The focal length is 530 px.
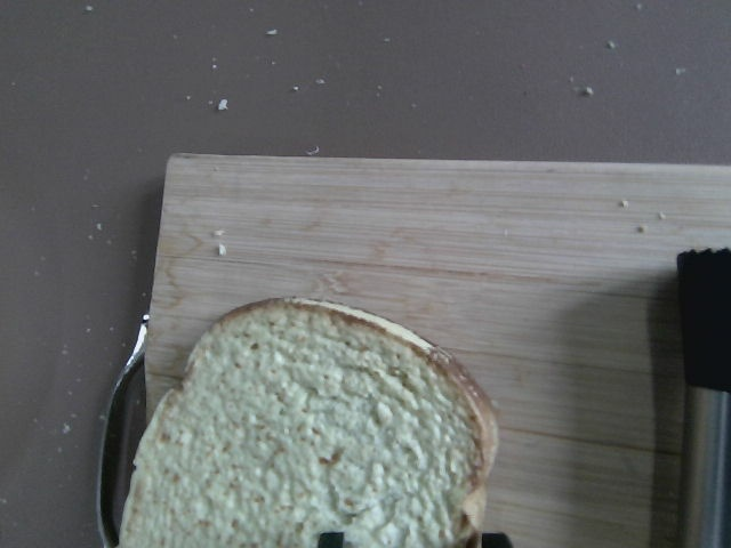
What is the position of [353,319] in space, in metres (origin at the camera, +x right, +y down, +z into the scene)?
(-0.004, 0.015, 0.164)

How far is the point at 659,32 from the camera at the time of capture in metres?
0.183

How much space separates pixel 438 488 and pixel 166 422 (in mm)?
92

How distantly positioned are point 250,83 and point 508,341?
14.8cm

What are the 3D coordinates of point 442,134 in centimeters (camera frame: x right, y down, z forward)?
(2.9, -5.2, 19.9)

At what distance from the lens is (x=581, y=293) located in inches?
6.57

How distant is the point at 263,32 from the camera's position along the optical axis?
22.3cm

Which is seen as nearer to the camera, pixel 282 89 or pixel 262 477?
pixel 262 477

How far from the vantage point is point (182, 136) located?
0.748 ft

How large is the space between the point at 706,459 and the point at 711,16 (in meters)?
0.146

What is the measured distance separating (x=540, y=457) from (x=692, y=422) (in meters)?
0.044

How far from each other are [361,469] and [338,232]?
0.262 ft

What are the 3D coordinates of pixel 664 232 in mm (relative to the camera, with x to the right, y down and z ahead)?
(92, -12, 163)

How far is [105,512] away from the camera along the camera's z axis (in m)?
0.216

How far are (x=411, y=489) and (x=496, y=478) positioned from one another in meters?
0.032

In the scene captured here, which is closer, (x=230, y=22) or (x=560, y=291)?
(x=560, y=291)

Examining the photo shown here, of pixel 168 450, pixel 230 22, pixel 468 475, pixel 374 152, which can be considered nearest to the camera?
pixel 468 475

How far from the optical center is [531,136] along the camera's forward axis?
19.1 centimetres

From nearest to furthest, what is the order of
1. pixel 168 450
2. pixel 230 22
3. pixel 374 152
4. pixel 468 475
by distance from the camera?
pixel 468 475, pixel 168 450, pixel 374 152, pixel 230 22

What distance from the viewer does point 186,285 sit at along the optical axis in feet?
0.660

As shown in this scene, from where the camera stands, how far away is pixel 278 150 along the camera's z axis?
0.709 feet

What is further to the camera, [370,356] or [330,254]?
[330,254]

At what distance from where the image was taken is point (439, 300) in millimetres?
177
